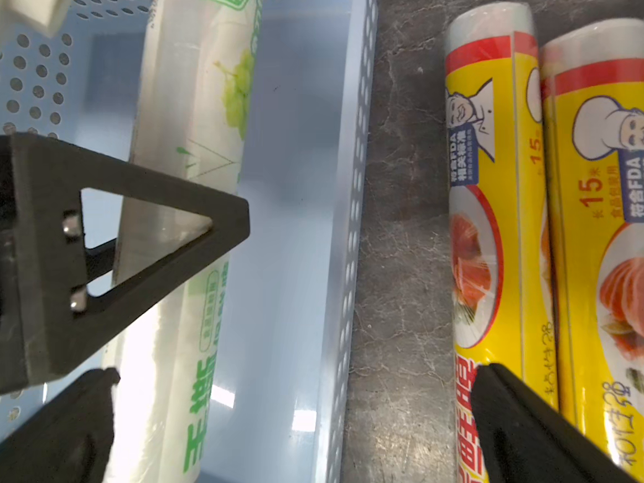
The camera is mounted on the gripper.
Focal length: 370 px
The light blue basket at pixel (63, 83) sideways from the fingers: how far?
[A] 18.0cm to the right
[B] 18.0cm to the left
Answer: B
Tell me the along-axis distance from the gripper's tips to the light blue basket at pixel (63, 83).
[A] 11.1cm
[B] 23.0cm
Answer: B
Per the end effector's camera, does it need to go up or down to point at the light blue basket at pixel (63, 83)?
[A] down
[B] up
Answer: B
